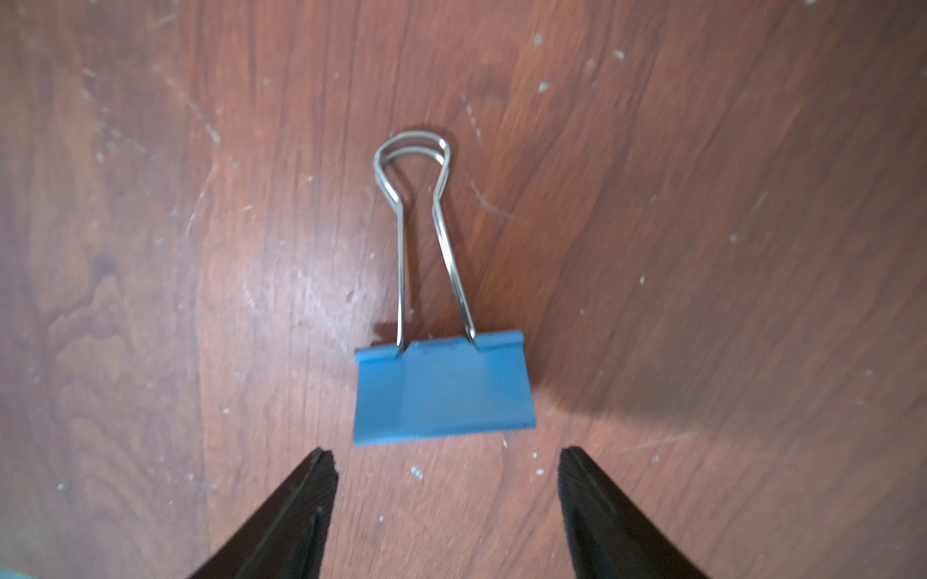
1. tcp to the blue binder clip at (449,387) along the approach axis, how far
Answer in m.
0.008 metres
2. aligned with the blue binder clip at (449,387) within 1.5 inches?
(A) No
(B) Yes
B
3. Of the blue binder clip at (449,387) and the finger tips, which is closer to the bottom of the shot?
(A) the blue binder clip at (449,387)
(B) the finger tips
B
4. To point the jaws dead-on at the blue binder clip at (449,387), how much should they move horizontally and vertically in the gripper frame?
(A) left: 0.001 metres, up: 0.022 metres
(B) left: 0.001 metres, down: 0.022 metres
A
